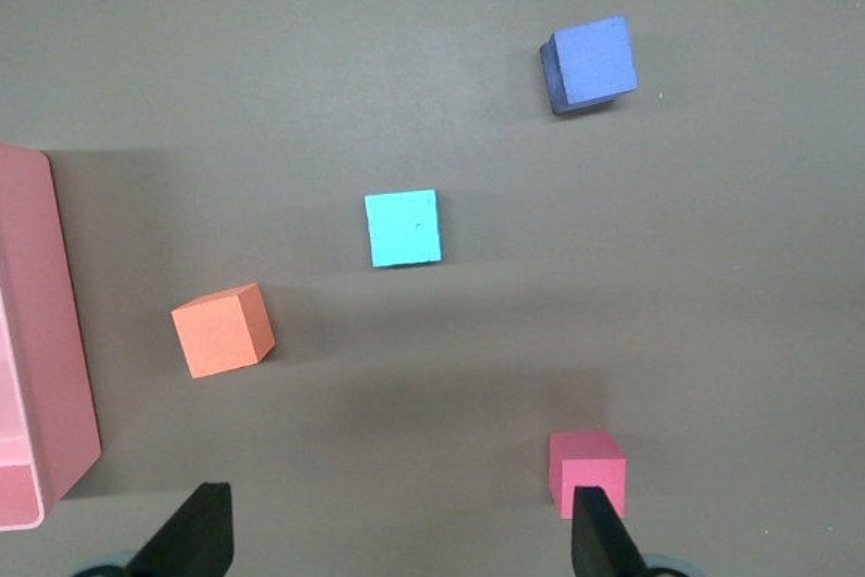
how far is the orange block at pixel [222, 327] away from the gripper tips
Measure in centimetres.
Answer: ~37 cm
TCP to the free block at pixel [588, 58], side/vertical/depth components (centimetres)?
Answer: 13 cm right, 21 cm up, 31 cm forward
